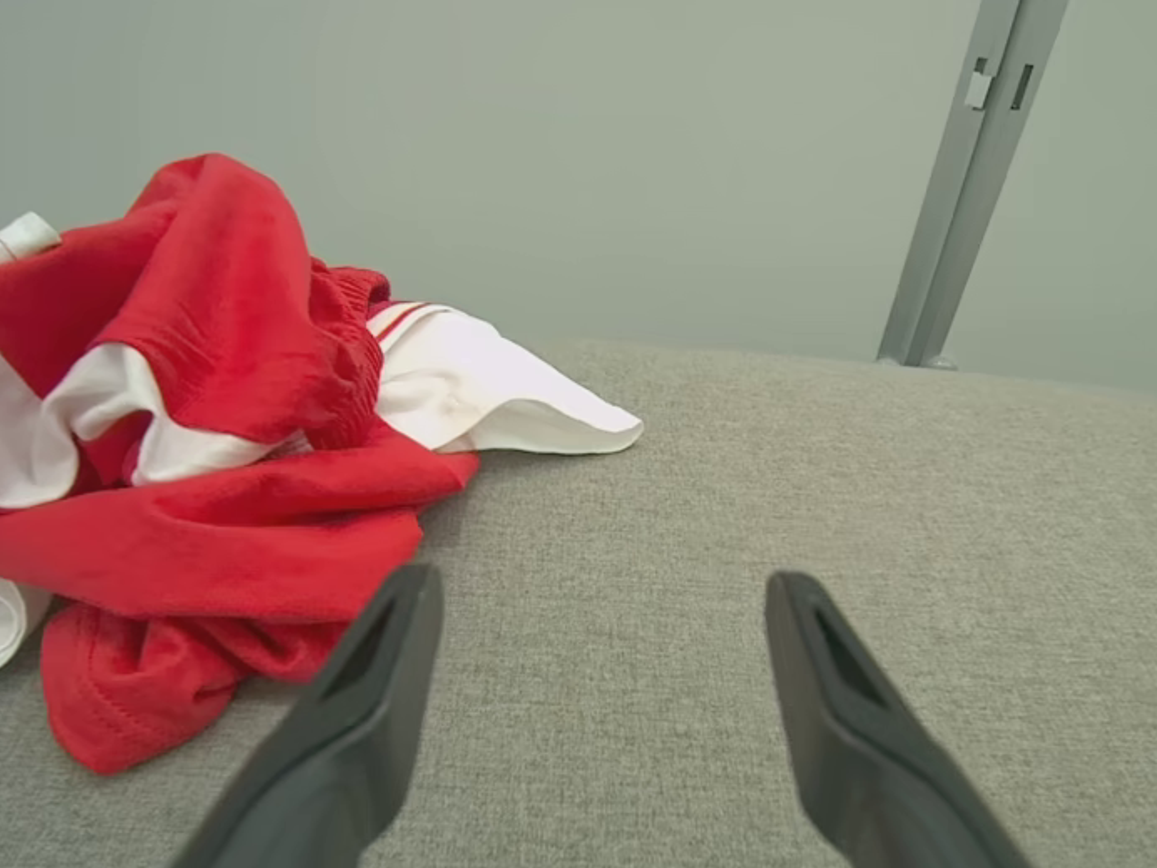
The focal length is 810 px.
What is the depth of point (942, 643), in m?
0.252
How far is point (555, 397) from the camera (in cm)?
33.1
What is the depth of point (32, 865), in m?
0.181
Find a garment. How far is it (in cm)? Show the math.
Pixel: (121, 425)
Endpoints: (68, 233), (181, 741)
Size in the image = sqrt((181 - 68)^2 + (741 - 233)^2) = 520 px
Actual size ≈ 13.1 cm
Distance = focal length * actual size / size in the image = 810 * 13.1 / 520 = 20.4 cm
